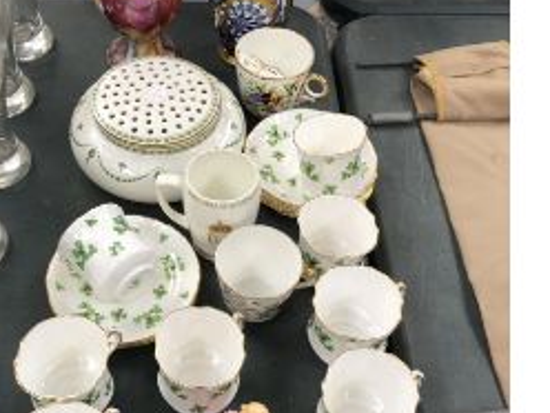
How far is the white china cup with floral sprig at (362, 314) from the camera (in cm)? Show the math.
Edges: (330, 269), (330, 363)
Actual span: about 9.1 cm
Span in the image = 363 - 269 = 94 px
Focal length: about 830 px
Depth = focal length * actual span / span in the image = 830 * 9.1 / 94 = 80.4 cm
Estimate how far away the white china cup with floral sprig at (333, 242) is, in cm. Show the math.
Edges: (316, 197), (316, 278)
Actual span: about 8.4 cm
Span in the image = 278 - 197 = 81 px
Depth = focal length * actual span / span in the image = 830 * 8.4 / 81 = 86.1 cm
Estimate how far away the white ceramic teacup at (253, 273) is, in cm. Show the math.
Edges: (258, 224), (258, 322)
Actual span: about 9.8 cm
Span in the image = 322 - 224 = 98 px
Depth = focal length * actual span / span in the image = 830 * 9.8 / 98 = 83.0 cm
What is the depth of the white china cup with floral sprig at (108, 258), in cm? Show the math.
Edges: (76, 218), (141, 291)
Actual span: about 9.3 cm
Span in the image = sqrt((141 - 76)^2 + (291 - 218)^2) = 98 px
Depth = focal length * actual span / span in the image = 830 * 9.3 / 98 = 78.8 cm
